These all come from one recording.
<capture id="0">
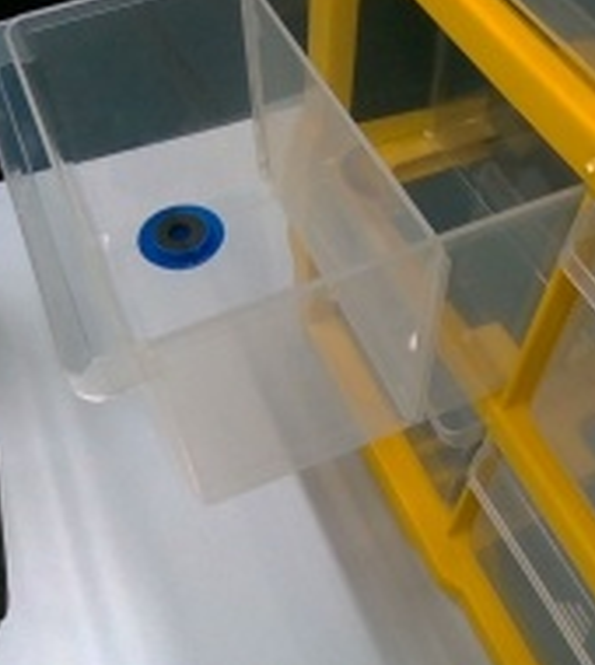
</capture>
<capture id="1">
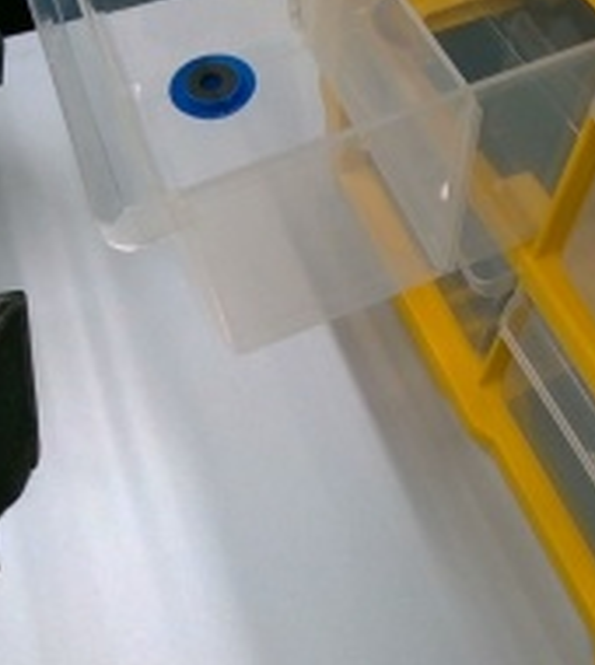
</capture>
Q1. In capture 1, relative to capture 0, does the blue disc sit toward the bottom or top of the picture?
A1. top

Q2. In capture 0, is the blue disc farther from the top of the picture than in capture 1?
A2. yes

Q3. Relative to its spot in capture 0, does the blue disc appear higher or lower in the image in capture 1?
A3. higher

